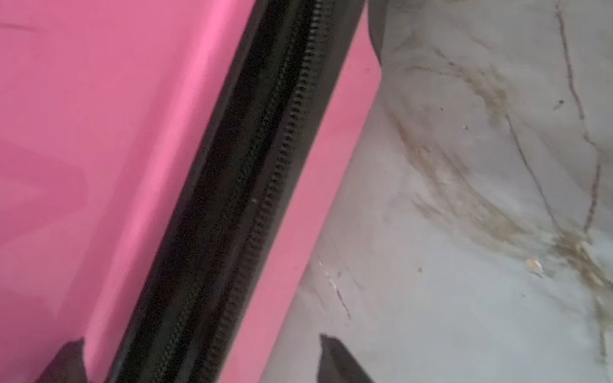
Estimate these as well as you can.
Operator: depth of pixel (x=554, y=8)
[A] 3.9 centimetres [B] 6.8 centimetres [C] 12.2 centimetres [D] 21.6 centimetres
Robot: [D]
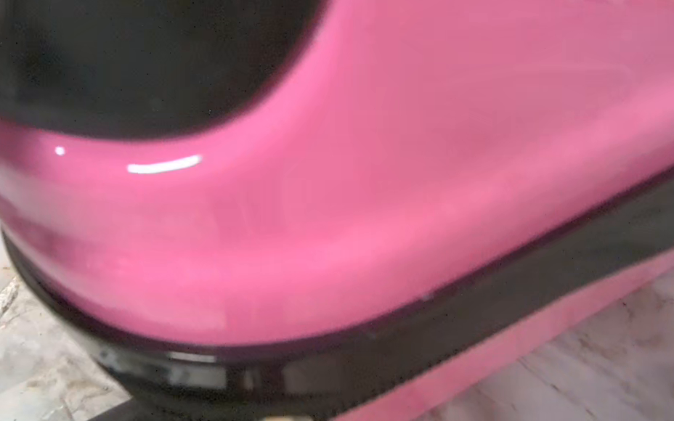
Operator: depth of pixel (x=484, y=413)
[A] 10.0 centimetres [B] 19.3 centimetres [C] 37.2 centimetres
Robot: [B]
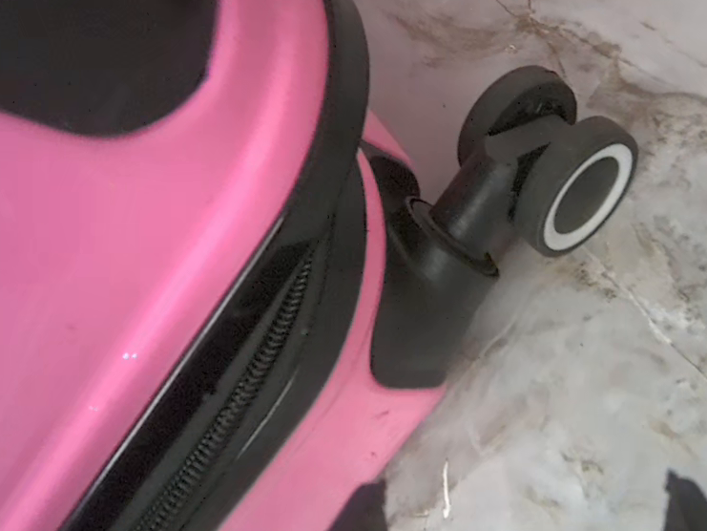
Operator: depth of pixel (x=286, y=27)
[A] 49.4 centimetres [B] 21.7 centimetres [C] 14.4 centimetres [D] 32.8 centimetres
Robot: [C]
